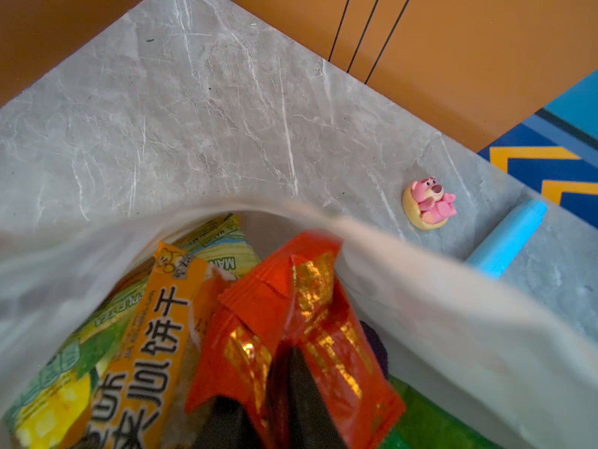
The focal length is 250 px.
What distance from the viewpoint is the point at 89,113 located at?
314 mm

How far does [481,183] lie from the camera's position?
0.396 meters

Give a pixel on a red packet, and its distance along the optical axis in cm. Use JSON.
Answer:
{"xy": [306, 296], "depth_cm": 9.7}

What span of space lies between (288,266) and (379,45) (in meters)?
0.404

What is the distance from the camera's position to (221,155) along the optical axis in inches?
13.10

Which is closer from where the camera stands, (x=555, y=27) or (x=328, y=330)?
(x=328, y=330)

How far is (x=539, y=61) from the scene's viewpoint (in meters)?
0.314

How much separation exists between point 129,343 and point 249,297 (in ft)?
0.154

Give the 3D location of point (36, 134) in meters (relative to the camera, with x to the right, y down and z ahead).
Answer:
(-0.352, -0.114, 0.293)

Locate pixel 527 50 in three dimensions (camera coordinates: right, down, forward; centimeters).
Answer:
(25.1, -18.2, 31.1)

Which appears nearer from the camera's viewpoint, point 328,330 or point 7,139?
point 328,330

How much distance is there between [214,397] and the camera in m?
0.068

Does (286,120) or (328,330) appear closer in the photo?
(328,330)

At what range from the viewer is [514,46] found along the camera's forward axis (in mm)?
313

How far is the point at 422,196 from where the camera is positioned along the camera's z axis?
0.334 m

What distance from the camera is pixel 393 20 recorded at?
347 mm

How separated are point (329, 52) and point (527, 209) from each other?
0.355 metres

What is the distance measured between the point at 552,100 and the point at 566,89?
0.015 m
